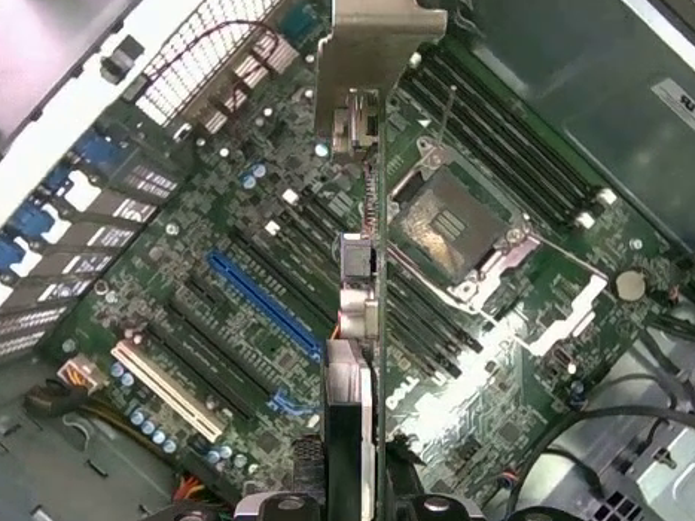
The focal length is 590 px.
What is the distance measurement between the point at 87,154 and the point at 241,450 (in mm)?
212

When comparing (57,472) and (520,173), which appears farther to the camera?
(520,173)

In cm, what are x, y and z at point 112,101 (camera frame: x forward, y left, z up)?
(22.3, 9.0, 6.1)

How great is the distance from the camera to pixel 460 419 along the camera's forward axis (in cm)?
37.9

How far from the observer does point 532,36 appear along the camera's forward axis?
0.318 metres

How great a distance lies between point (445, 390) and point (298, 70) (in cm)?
22.5

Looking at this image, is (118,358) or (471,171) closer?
(118,358)

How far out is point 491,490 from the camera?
38.1 cm

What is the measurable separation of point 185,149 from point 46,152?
14.5 centimetres

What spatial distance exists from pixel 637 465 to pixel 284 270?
8.99 inches

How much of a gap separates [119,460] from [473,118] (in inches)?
11.84

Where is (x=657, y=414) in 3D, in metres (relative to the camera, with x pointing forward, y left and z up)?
(0.319, -0.168, -0.084)

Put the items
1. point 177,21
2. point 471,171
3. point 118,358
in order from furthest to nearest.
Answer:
point 471,171, point 118,358, point 177,21

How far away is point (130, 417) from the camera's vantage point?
366 millimetres

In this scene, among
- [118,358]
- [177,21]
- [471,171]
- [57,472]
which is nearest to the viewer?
[177,21]

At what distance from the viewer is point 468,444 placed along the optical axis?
1.241ft

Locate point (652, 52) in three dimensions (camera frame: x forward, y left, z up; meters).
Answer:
(0.253, -0.129, 0.088)

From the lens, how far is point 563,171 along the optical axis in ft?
1.251

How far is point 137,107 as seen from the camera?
0.281 meters

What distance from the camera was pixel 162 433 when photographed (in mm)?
362

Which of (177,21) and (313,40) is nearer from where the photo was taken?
(177,21)

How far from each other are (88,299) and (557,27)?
311 mm

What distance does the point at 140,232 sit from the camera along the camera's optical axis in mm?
370
